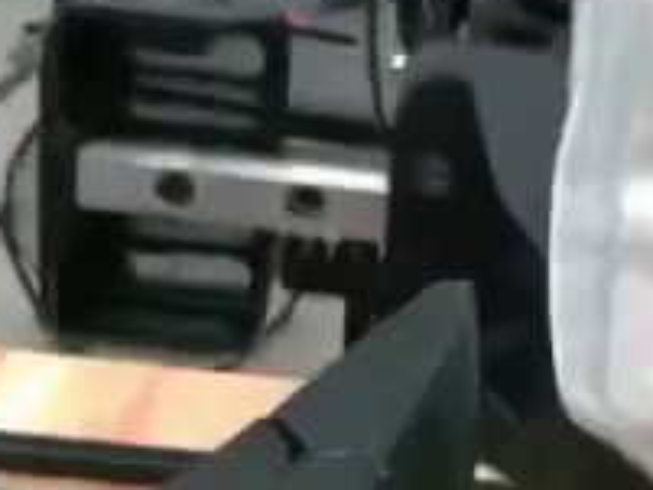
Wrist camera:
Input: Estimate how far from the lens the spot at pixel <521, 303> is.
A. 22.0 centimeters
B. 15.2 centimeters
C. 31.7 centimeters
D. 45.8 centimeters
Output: B.
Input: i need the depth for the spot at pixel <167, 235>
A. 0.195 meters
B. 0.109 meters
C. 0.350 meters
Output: A.
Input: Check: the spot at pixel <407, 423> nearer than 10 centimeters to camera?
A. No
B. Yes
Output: B.
